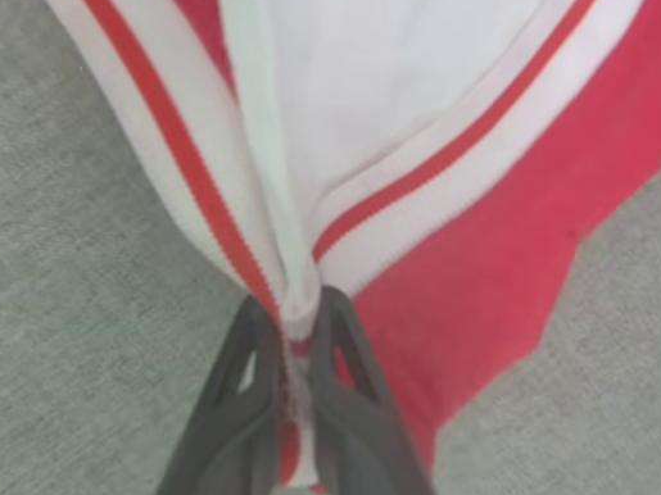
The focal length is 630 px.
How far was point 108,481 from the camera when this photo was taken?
13.9cm

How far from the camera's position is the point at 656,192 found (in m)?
0.152

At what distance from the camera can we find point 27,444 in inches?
5.30

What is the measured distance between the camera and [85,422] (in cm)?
13.6

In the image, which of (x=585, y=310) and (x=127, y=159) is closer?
(x=127, y=159)

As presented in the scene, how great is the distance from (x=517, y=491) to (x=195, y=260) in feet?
0.336

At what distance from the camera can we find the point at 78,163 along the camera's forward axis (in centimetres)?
12.8

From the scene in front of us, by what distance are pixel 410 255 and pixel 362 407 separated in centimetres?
6.6

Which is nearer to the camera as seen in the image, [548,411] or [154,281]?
[154,281]

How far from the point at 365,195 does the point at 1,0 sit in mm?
81

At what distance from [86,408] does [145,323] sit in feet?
0.076

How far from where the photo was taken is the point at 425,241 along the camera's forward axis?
138 millimetres

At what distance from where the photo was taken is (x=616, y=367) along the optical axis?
0.160m

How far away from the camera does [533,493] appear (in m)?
0.162

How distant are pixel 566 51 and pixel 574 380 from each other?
80mm

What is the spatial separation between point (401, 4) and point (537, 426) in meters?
0.107

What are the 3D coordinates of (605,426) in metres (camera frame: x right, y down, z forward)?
(0.073, 0.047, 0.163)

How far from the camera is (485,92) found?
134mm

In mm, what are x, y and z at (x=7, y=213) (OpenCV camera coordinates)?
(-66, -7, 128)

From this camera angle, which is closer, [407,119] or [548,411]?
[407,119]

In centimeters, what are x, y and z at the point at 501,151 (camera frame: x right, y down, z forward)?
(3.7, -2.1, 13.5)
